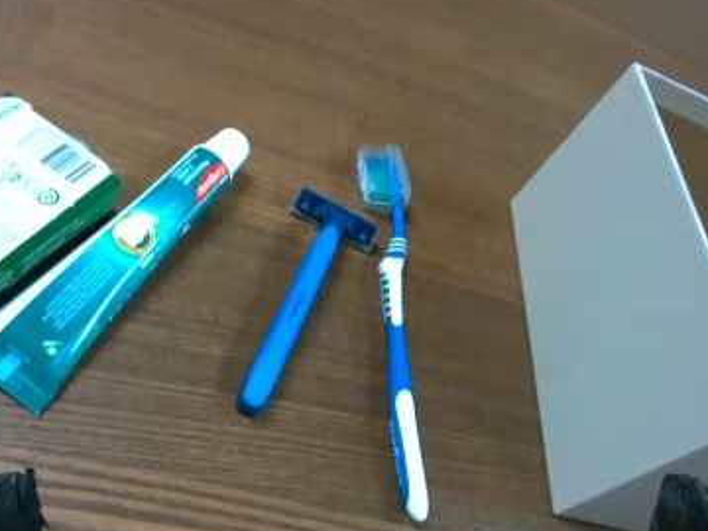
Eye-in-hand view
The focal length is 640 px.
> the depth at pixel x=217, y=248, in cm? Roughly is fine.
Somewhere near 27 cm.
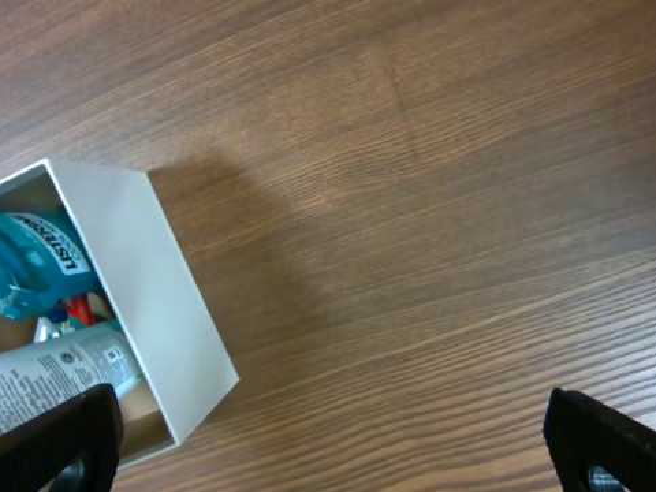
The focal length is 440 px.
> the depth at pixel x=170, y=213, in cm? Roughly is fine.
Somewhere near 36 cm.
